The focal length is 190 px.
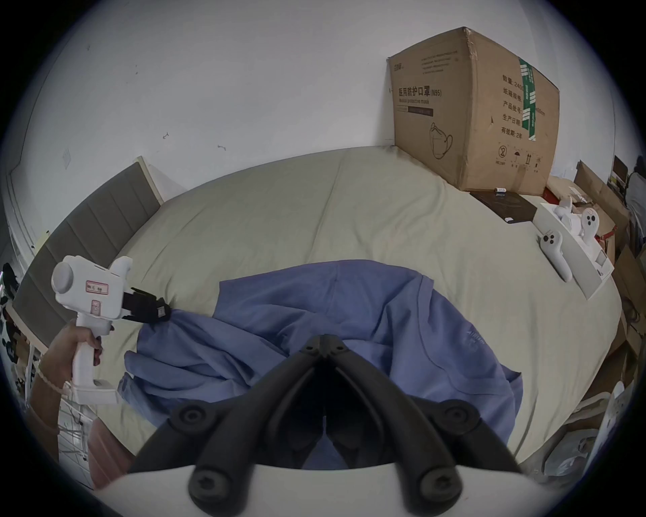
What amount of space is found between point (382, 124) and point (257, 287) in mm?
988

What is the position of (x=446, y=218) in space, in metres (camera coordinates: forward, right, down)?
(0.345, 0.261, -0.085)

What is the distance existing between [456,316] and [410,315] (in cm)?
5.9

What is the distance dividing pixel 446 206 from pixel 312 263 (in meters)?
0.341

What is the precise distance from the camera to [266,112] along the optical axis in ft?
2.408

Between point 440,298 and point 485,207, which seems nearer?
point 440,298

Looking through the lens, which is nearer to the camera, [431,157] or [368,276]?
[368,276]

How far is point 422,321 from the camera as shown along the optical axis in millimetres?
191

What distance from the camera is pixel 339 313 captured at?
237 mm

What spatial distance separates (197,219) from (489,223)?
2.701 feet

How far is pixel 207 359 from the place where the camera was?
196 mm

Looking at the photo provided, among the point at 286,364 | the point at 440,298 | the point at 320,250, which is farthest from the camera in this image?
the point at 320,250

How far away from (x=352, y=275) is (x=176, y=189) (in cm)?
127.1

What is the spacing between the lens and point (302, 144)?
0.868m

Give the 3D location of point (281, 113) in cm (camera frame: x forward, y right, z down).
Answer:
(74.4, -20.4, -71.1)

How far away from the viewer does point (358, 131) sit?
2.715 ft

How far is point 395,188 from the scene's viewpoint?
0.465m

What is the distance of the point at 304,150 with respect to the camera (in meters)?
0.890

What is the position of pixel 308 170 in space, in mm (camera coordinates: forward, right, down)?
(673, -55, -336)

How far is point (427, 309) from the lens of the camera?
0.202 m

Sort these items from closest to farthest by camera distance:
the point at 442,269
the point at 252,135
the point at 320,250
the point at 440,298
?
the point at 440,298, the point at 442,269, the point at 320,250, the point at 252,135

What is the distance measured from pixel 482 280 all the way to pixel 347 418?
0.287 metres

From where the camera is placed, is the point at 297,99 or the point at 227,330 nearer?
the point at 227,330
